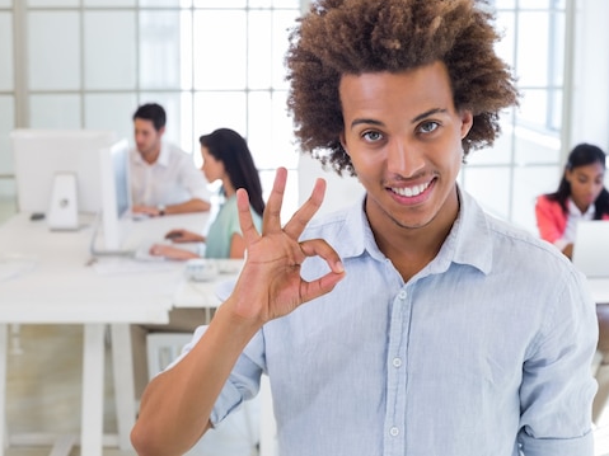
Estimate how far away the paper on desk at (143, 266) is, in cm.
410.2
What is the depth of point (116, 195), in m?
4.24
